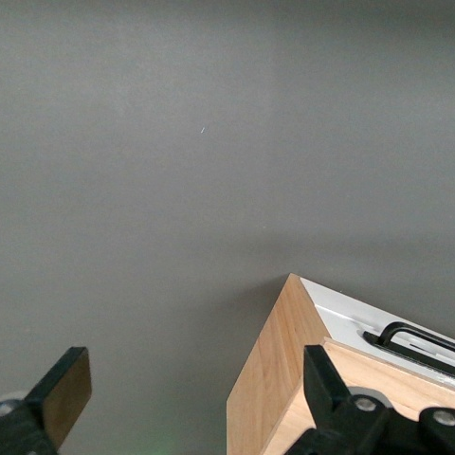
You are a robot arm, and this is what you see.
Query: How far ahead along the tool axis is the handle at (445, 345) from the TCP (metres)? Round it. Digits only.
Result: 0.25
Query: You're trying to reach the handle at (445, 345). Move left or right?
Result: right
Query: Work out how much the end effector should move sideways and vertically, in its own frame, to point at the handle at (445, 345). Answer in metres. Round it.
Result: 0.27 right; 0.09 down
